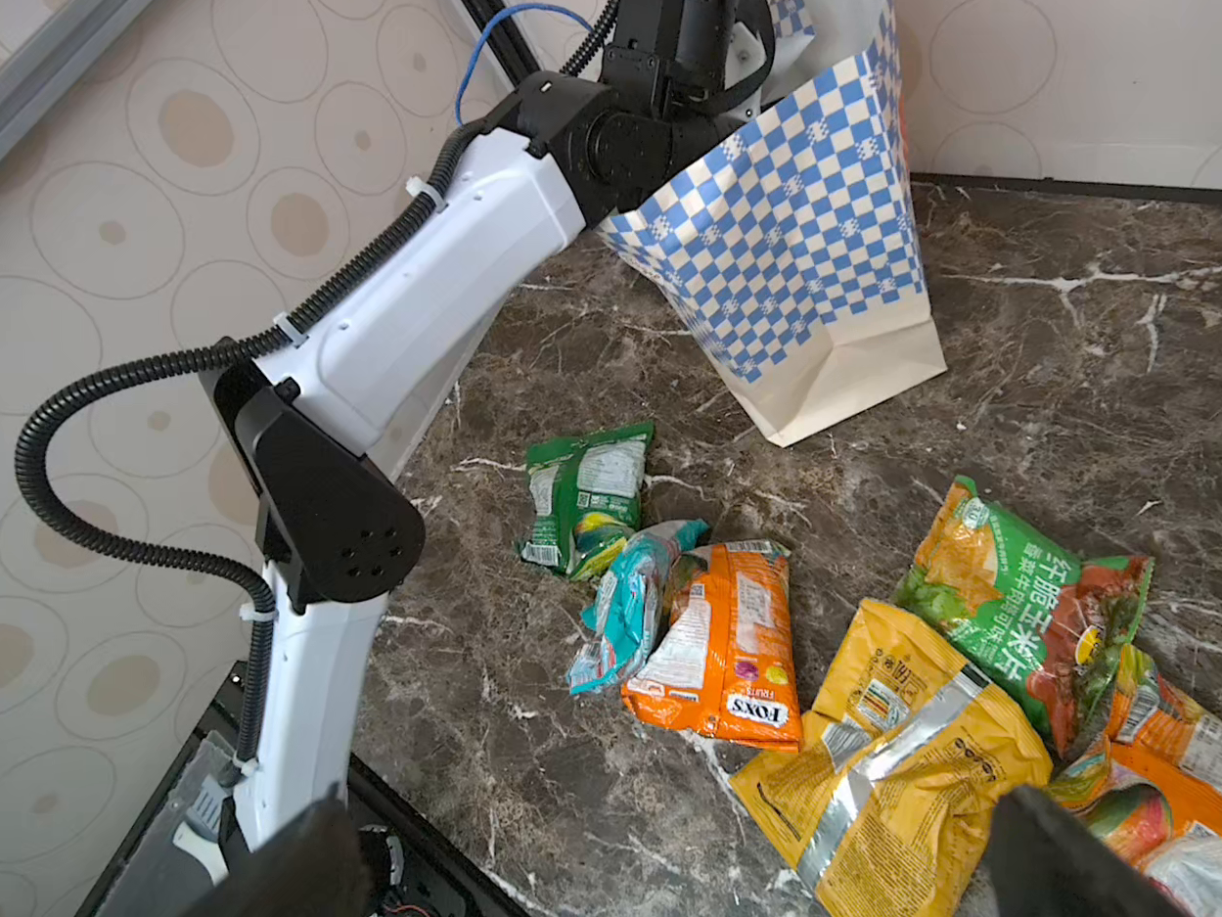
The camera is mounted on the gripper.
> What's the grasp width for the orange packet near (714, 681)?
roughly 10.4 centimetres
> Camera distance of the orange packet near (714, 681)?
roughly 46.8 centimetres
> What's the distance to the paper bag near (773, 241) from the camera position?
roughly 41.2 centimetres
